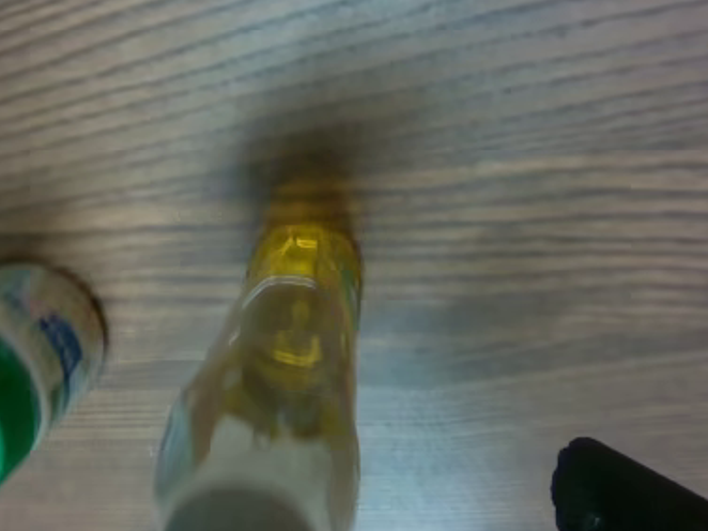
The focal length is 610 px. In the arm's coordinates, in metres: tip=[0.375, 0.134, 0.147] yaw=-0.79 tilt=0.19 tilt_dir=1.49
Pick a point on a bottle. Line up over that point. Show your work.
Bottle: at (256, 485)
Spot straight below the gripper: (299, 297)
Gap right in the image ≈ -0.003 m
Gap up in the image ≈ -0.013 m
Image right, in the arm's axes = (cos(yaw), sin(yaw)) = (cos(-0.79), sin(-0.79)) = (0.704, -0.710)
Image up, in the arm's axes = (-sin(yaw), cos(yaw)) = (0.710, 0.704)
Move = gap right × image right + gap up × image up = -0.003 × (0.704, -0.710) + (-0.013) × (0.710, 0.704) = (-0.011, -0.007) m
New position = tip + move = (0.375, 0.134) + (-0.011, -0.007) = (0.364, 0.127) m
Distance to move = √((-0.011)² + (-0.007)²) = 0.013 m
Lined up before the move (within 0.02 m)? 0.013 < 0.02, so yes
